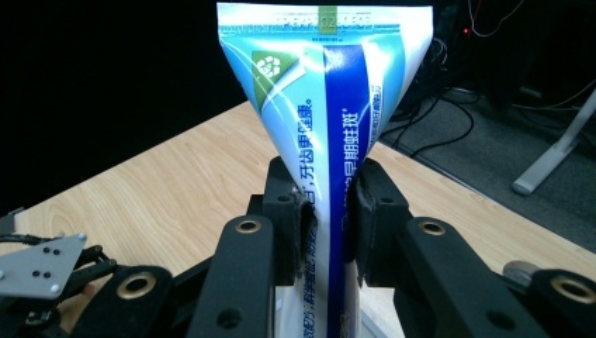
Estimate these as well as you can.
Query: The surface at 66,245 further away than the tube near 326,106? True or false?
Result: True
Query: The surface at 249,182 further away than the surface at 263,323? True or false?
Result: True
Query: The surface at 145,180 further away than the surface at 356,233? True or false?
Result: True
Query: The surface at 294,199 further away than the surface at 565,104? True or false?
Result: False
